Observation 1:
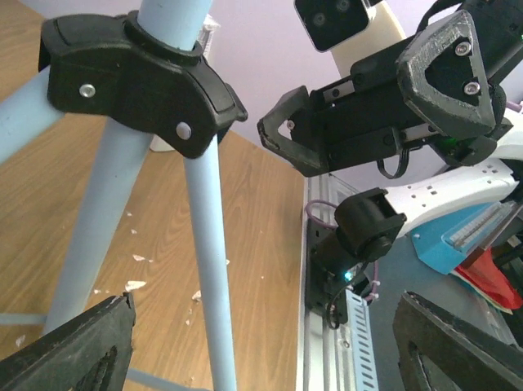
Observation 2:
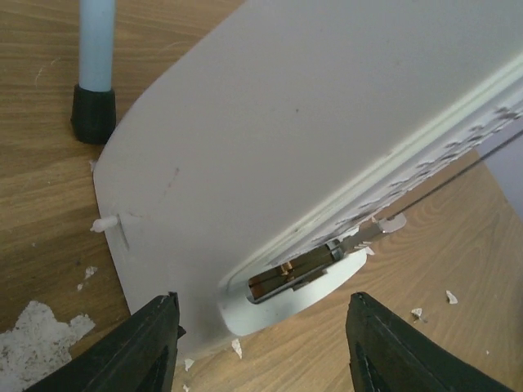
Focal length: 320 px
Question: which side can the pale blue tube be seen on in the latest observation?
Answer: left

